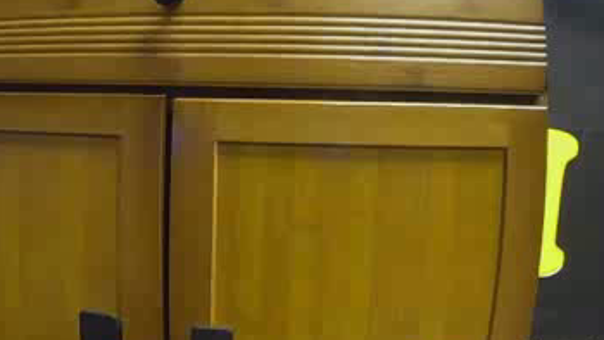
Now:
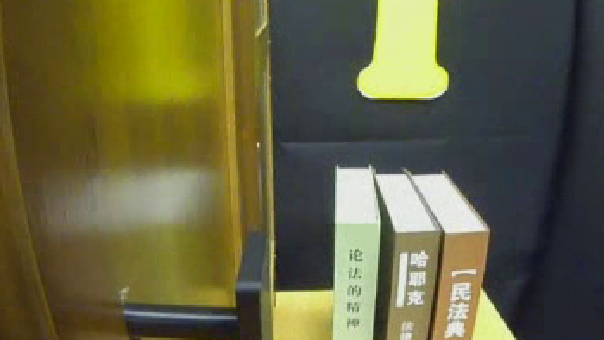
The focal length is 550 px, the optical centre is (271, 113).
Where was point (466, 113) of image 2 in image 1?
[575, 284]
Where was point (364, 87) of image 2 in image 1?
hidden
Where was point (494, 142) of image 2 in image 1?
[597, 307]
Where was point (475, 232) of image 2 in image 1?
out of view
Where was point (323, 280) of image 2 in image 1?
out of view
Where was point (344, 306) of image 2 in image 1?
out of view
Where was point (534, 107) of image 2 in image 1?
out of view
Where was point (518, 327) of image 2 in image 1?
out of view
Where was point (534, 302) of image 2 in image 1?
out of view
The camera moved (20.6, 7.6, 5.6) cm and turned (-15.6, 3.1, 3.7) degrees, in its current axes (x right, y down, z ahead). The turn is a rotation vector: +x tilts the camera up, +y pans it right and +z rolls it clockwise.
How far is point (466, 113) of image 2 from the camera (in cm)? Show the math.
In image 1: (575, 284)
Lens distortion: too large to triangulate
Depth ≈ 98.4 cm
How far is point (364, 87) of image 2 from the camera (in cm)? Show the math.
In image 1: hidden, so can't triangulate
Depth ≈ 95.9 cm
